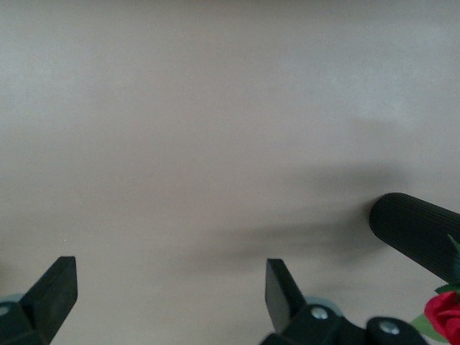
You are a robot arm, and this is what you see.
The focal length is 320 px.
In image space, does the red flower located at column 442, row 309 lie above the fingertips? no
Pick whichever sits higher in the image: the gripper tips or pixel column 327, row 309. the gripper tips
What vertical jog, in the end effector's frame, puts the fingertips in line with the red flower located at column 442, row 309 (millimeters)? down 117 mm
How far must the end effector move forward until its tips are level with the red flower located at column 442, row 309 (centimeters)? 13.7 cm
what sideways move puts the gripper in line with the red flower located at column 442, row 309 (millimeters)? right 255 mm
